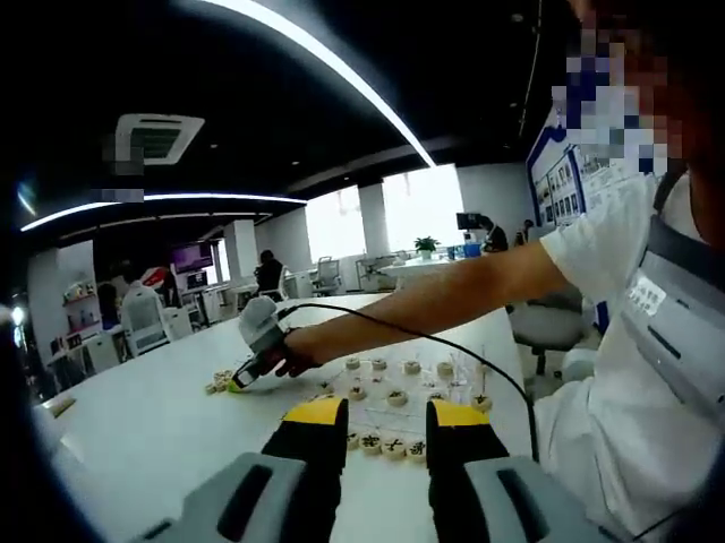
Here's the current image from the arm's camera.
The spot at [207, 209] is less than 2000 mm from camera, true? nope
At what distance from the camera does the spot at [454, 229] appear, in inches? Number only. 183.3
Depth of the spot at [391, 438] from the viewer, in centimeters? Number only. 22.9
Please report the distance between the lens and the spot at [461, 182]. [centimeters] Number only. 442.9
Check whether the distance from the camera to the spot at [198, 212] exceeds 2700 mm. yep
